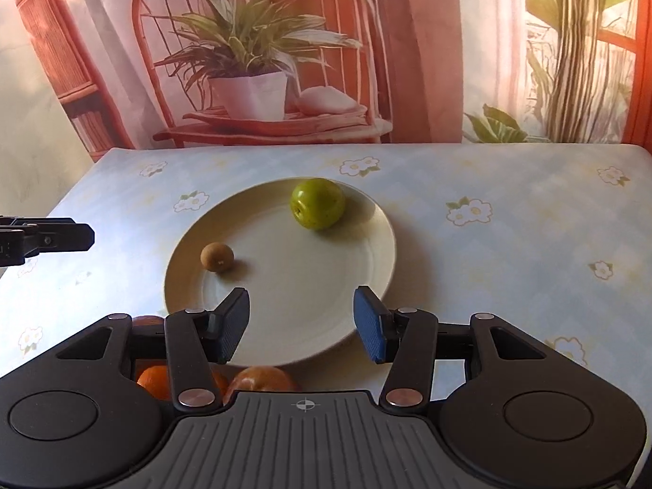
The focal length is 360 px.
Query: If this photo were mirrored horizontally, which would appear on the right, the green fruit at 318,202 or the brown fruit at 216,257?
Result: The brown fruit
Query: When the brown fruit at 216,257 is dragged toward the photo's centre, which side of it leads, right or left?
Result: Right
